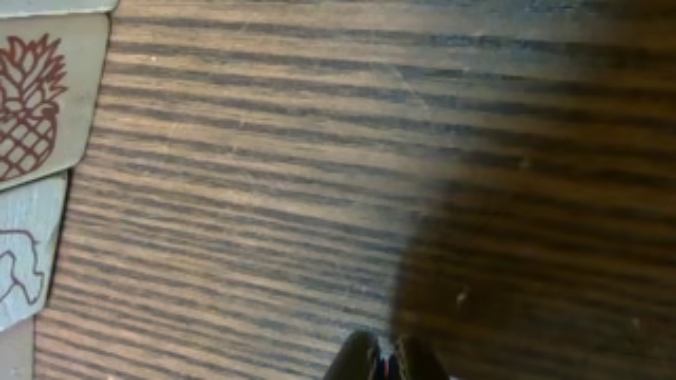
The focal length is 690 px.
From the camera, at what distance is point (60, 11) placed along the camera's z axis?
0.333 ft

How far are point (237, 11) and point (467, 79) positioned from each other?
3.7cm

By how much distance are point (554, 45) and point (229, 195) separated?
2.21 inches

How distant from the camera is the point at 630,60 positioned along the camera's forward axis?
0.264 feet

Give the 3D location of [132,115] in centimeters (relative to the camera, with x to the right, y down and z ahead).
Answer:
(-3.4, -1.3, 11.7)

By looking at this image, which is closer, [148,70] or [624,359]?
[624,359]

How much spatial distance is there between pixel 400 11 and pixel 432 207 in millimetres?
28

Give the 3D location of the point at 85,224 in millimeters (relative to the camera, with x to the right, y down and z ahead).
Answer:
(-45, 6, 128)

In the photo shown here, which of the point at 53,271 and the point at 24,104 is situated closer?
the point at 24,104

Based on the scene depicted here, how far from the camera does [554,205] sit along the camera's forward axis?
90 mm

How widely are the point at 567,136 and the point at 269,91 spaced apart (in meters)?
0.044

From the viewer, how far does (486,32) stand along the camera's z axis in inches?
3.43

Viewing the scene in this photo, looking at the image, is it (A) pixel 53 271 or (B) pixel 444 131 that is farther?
(A) pixel 53 271

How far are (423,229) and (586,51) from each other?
0.110 feet

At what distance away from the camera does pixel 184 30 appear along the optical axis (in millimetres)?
107

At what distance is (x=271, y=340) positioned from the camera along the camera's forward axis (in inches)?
4.58

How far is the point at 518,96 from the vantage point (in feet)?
0.288

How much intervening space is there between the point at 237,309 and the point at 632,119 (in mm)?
70

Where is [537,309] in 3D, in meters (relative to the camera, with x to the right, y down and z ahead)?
(0.028, 0.016, 0.095)

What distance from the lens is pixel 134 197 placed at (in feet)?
0.397

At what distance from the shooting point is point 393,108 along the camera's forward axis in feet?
0.314

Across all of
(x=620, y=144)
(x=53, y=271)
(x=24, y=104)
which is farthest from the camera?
(x=53, y=271)

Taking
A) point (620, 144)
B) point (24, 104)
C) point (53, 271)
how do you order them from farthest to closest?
point (53, 271), point (24, 104), point (620, 144)
